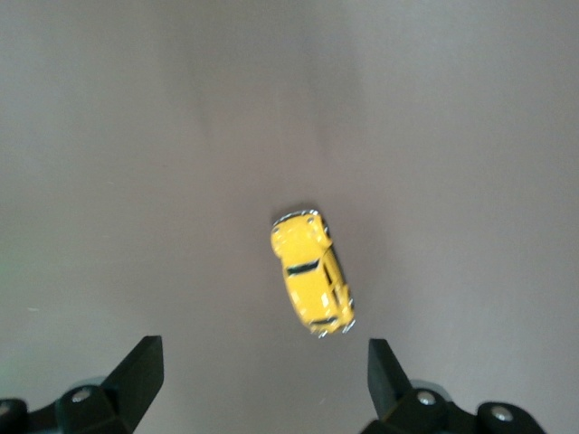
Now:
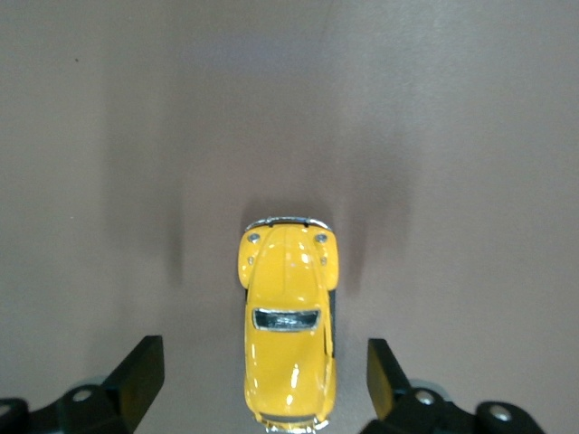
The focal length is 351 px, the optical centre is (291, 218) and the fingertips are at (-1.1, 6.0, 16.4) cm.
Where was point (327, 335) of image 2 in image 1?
[329, 271]
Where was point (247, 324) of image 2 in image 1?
[284, 276]
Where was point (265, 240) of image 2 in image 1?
[283, 230]
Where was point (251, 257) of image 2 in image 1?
[278, 240]
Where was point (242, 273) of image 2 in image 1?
[276, 251]
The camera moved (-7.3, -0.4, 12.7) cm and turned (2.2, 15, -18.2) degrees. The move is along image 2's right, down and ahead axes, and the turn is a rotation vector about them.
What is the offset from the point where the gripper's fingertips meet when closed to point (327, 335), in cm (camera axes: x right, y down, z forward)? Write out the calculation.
Same point in image 1: (329, 271)
Lens distortion: small
With the camera's turn undone = (329, 271) rotated by (-2.2, -15, 18.2) degrees = (217, 280)
Shift in x = 217 - 327 = -110 px
Pixels from centre = 217 - 291 = -74 px
Depth = (focal length * move right - pixels from centre * move ahead) / shift = (351 * (-7.3) - (-74) * 12.7) / (-110) = (-2562.3 - (-939.8)) / (-110) = -1622.5 / (-110) = 14.8 cm
Right of the camera = (x - centre x) * depth / focal length = (327 - 291) * 14.8 / 351 = 1.5 cm
Down from the camera = (y - centre y) * depth / focal length = (335 - 218) * 14.8 / 351 = 4.9 cm
Offset = (right, down, depth) - fingertips = (1.5, 4.9, 14.8) - (-1.1, 6.0, 16.4) = (2.6, -1.1, -1.6) cm
Between the fingers? maybe
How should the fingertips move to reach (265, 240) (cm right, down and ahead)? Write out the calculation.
Same point in image 1: (283, 230)
Lens distortion: small
With the camera's turn undone = (283, 230) rotated by (-2.2, -15, 18.2) degrees = (184, 226)
Shift in x = 184 - 265 = -81 px
Pixels from centre = 184 - 291 = -107 px
Depth = (focal length * move right - pixels from centre * move ahead) / shift = (351 * (-7.3) - (-107) * 12.7) / (-81) = (-2562.3 - (-1358.9)) / (-81) = -1203.4 / (-81) = 14.9 cm
Right of the camera = (x - centre x) * depth / focal length = (265 - 291) * 14.9 / 351 = -1.1 cm
Down from the camera = (y - centre y) * depth / focal length = (240 - 218) * 14.9 / 351 = 0.9 cm
Offset = (right, down, depth) - fingertips = (-1.1, 0.9, 14.9) - (-1.1, 6.0, 16.4) = (0.0, -5.1, -1.5) cm
Between the fingers? no
